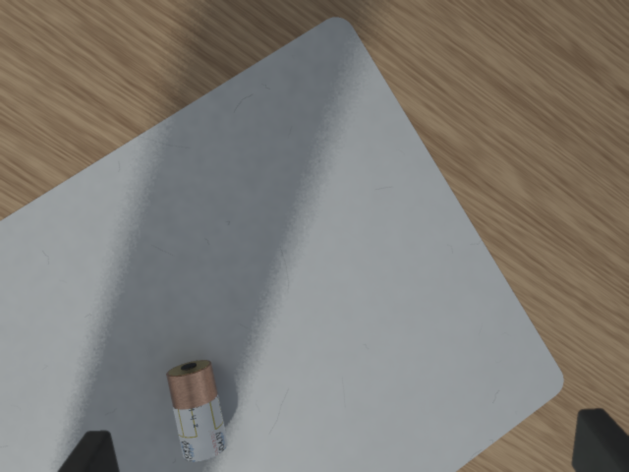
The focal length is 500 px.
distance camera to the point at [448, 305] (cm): 32.4
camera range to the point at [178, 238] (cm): 29.6
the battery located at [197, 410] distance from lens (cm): 27.6
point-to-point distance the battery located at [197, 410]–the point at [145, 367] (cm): 4.5
